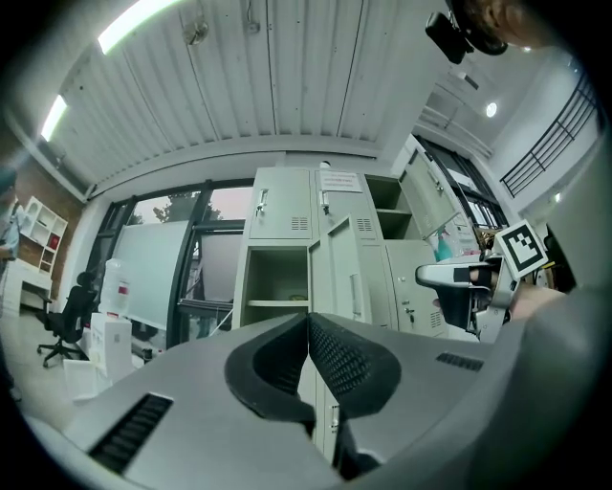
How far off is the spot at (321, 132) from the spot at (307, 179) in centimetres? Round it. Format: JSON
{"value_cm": 133}

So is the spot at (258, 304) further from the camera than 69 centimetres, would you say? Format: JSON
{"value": false}

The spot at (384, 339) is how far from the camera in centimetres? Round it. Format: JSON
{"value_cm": 6}

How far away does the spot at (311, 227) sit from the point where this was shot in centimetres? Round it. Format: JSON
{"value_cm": 63}

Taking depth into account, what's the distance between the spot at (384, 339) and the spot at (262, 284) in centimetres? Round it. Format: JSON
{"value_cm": 72}

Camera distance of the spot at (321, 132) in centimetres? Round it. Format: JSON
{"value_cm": 156}

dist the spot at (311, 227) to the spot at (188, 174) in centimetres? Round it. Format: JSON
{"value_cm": 217}

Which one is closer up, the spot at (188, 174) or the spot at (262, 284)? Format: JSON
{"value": "spot at (262, 284)"}

